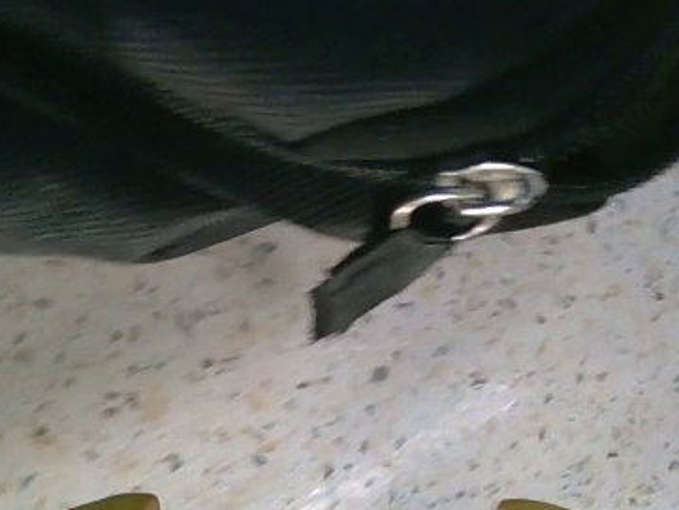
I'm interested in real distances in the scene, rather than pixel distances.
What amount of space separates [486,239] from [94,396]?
0.089 metres

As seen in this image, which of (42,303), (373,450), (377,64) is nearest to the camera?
(377,64)

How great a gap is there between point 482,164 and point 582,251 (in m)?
0.091

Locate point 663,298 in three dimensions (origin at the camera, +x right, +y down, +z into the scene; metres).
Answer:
(0.080, 0.011, 0.183)

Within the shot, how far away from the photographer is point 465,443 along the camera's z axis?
164 mm

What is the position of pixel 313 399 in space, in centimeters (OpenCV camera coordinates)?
(-0.5, 3.0, 15.1)

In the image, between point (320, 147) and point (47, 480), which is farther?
point (47, 480)

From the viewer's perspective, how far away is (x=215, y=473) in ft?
0.472

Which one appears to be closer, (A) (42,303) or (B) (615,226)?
(A) (42,303)

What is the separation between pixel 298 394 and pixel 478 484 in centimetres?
4.9

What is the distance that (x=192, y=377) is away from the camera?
0.464 feet

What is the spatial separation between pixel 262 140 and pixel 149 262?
0.192 ft

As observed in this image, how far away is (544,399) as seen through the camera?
0.171 m

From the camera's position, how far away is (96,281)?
0.134m

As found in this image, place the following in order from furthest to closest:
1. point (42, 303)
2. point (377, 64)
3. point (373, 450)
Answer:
point (373, 450) → point (42, 303) → point (377, 64)

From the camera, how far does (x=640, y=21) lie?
97mm

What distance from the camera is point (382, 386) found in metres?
0.156

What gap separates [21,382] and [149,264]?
3.1 centimetres

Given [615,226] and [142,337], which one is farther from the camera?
[615,226]

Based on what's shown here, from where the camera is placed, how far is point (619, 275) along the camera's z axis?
17.8 centimetres

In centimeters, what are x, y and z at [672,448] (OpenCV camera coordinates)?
(8.4, 4.9, 18.6)

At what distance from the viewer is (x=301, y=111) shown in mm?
85
